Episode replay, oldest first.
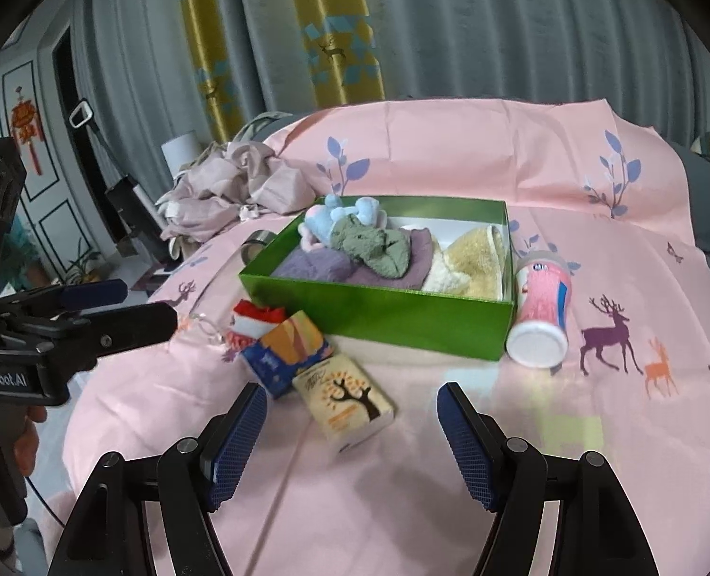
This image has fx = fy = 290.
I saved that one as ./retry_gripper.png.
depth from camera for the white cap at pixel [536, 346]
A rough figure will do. ~205 mm.
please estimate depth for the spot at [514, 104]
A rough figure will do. ~451 mm.
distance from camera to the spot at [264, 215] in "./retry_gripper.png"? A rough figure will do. ~594 mm.
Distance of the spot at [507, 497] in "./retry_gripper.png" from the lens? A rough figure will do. ~50 mm.
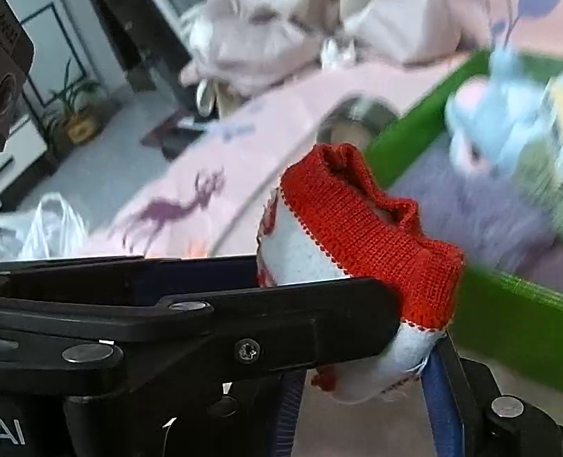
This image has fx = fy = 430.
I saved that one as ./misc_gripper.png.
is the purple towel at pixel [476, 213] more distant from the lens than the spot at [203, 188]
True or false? False.
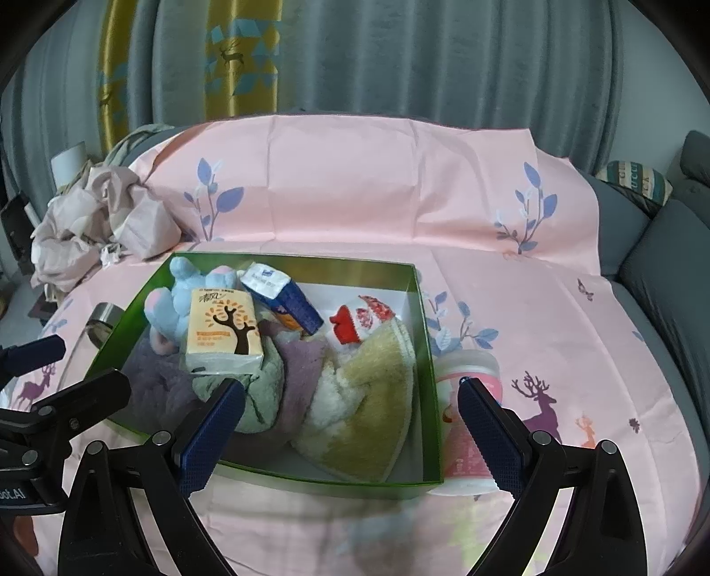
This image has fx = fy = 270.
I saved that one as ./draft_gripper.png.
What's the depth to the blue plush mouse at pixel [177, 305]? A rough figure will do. ~202 mm.
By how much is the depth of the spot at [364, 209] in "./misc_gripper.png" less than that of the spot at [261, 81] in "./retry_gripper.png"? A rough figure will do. 721 mm.
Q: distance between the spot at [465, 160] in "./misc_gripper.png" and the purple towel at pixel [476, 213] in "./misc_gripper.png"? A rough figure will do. ~47 mm.
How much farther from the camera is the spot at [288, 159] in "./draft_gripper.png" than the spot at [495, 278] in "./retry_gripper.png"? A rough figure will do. 124 mm.
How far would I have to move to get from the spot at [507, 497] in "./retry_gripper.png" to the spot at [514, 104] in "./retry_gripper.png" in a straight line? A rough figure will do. ~657 mm.
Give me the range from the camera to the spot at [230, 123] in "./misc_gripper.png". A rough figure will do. ~471 mm.
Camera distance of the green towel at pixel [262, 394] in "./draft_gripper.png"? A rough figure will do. ~162 mm.
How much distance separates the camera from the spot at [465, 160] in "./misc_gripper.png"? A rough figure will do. ~227 mm.
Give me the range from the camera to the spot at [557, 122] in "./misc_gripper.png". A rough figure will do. ~161 mm.
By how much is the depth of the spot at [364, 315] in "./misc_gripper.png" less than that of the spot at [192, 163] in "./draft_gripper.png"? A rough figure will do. 286 mm.
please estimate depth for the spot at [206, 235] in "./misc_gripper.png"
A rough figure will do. ~339 mm.
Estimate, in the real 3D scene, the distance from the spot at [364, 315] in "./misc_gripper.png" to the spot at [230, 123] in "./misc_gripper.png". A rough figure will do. ~414 mm.
